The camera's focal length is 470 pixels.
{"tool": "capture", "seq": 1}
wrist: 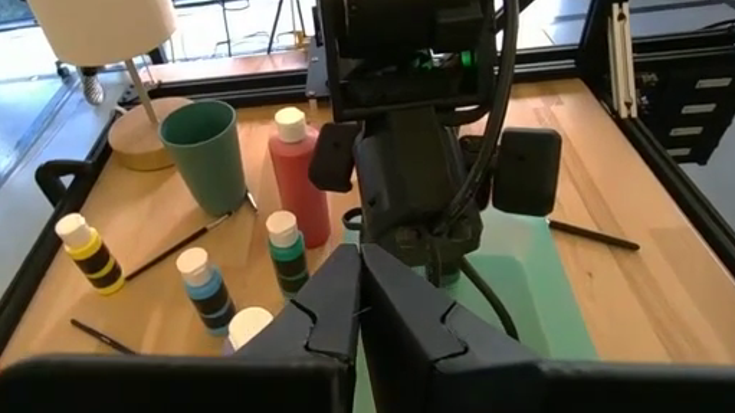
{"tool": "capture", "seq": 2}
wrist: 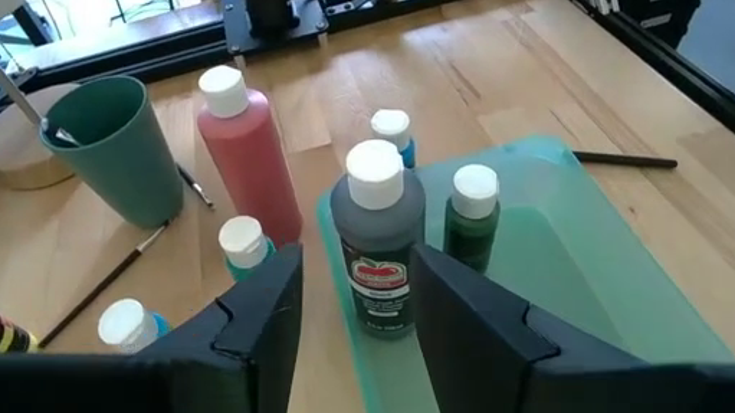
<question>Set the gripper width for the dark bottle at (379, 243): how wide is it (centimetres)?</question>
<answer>4.2 centimeters.</answer>
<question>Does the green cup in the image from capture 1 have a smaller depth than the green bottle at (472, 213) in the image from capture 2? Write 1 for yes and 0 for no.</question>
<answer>0</answer>
